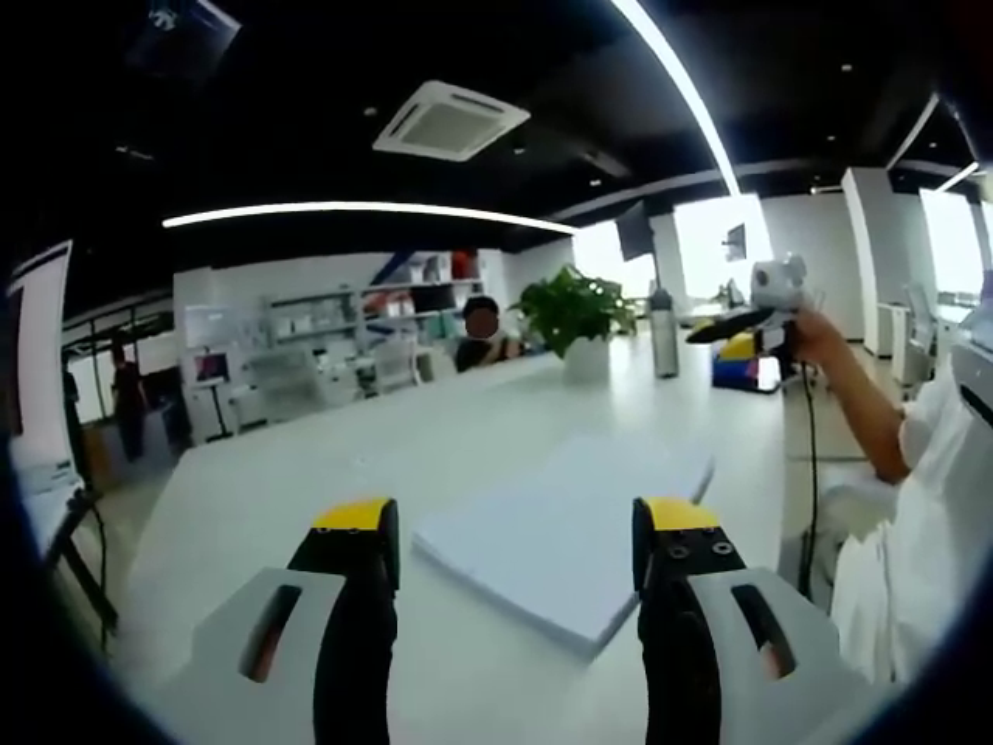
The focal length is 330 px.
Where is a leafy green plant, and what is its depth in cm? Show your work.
Position in the image: (577, 308)
Edge pixels: (530, 332), (618, 286)
Apparent span = sqrt((618 - 530)**2 + (332 - 286)**2) = 99 px
True span ~ 28.4 cm
Depth = focal length * true span / apparent span = 330 * 28.4 / 99 = 94.7 cm
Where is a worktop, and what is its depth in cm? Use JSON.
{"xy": [311, 466], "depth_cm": 54.1}
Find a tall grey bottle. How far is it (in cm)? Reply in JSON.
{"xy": [666, 329], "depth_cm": 80.7}
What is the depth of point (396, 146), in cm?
217.0
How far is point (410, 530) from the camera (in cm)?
32.9
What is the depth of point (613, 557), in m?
0.24
